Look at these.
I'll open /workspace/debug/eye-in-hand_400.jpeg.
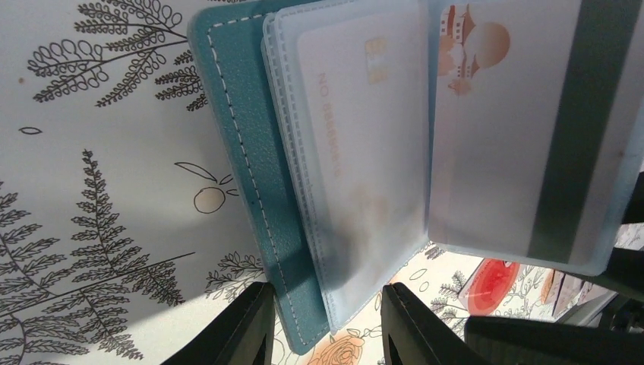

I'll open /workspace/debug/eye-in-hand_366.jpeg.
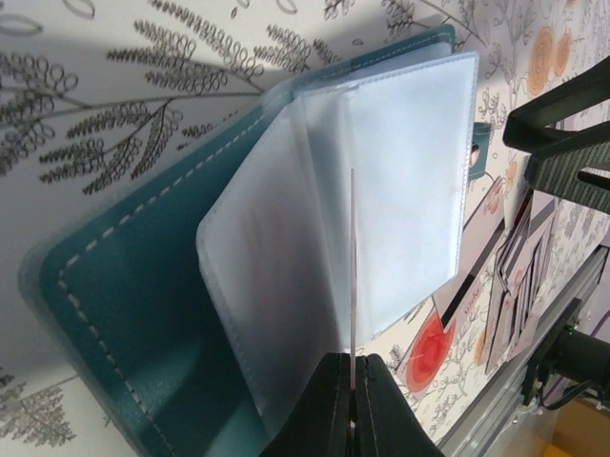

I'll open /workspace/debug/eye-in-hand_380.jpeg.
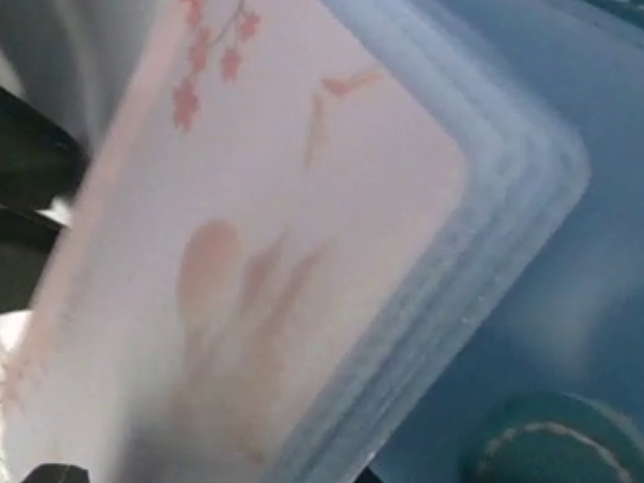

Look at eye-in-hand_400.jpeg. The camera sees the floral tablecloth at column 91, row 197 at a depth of 7.6 cm.
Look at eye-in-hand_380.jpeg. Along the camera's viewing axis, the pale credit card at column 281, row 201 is 8.1 cm out.
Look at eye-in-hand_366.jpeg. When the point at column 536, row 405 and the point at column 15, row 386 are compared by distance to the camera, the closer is the point at column 15, row 386.
